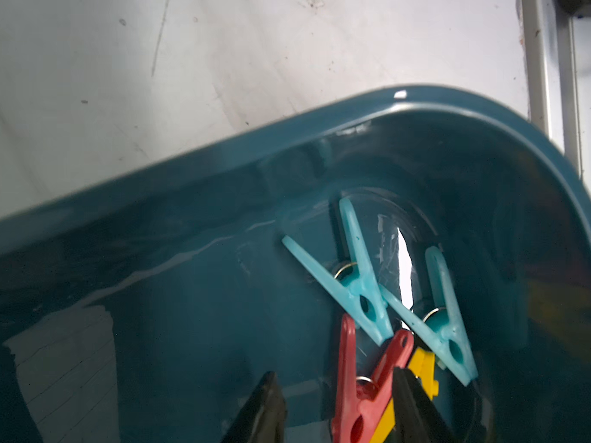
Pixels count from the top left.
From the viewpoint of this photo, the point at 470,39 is 12 centimeters away.
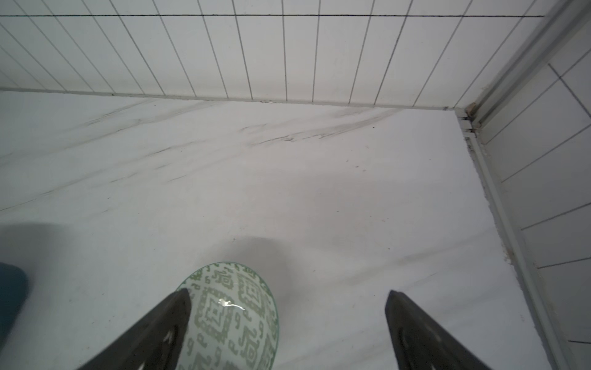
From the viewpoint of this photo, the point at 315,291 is 26 centimeters away.
